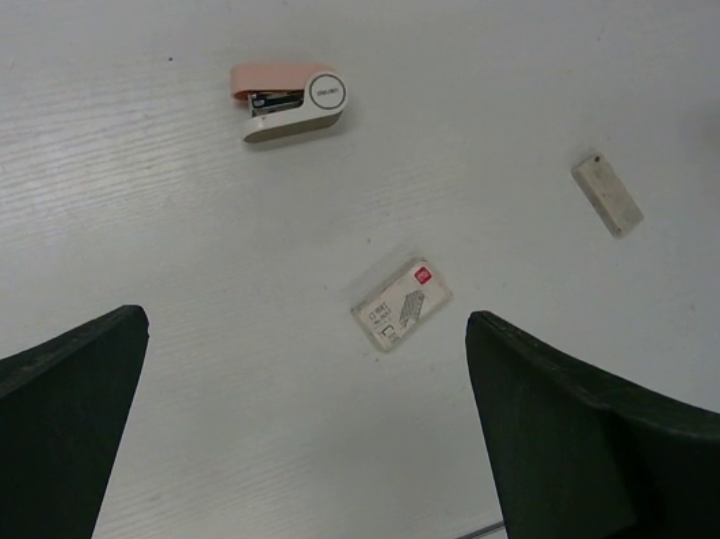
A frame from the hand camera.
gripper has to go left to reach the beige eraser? No
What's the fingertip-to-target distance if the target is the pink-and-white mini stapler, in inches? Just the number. 7.3
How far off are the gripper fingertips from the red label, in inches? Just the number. 7.1
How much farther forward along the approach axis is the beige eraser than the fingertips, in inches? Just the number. 6.8
